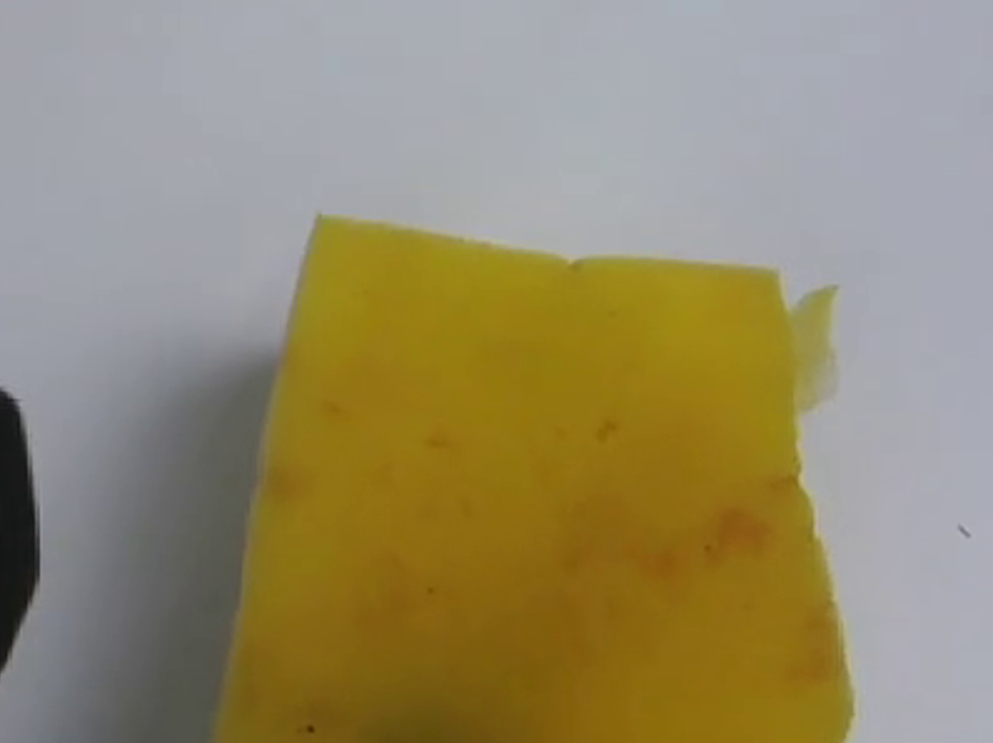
<question>To line the hand up with the yellow sponge, how far left or right, and how far up or down? I need it in centimeters. Return JSON. Use signs: + is right and up.</question>
<answer>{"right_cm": 0.3, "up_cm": -6.5}</answer>
<question>camera to the yellow sponge distance pls
I need it in centimeters. Return JSON.</question>
<answer>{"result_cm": 21.0}</answer>
